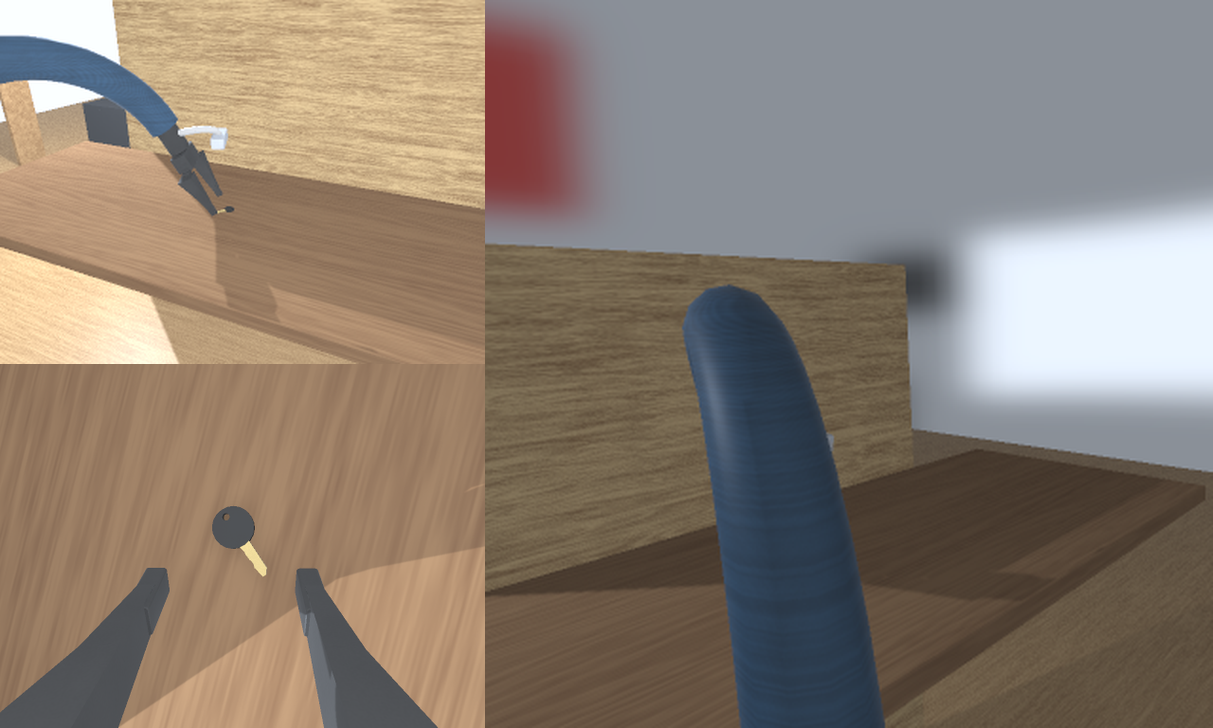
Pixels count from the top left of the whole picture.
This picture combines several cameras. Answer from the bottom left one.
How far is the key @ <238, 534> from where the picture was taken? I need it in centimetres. 17.2
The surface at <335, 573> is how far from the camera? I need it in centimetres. 16.6
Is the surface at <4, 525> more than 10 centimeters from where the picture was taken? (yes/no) yes
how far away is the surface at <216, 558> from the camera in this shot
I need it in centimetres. 17.7
